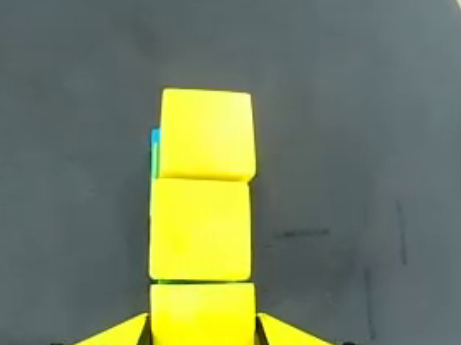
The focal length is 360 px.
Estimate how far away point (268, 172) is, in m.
0.20
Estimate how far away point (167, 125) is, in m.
0.11
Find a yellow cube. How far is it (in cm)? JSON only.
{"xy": [207, 125], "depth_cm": 11.2}
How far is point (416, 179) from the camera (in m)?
0.22
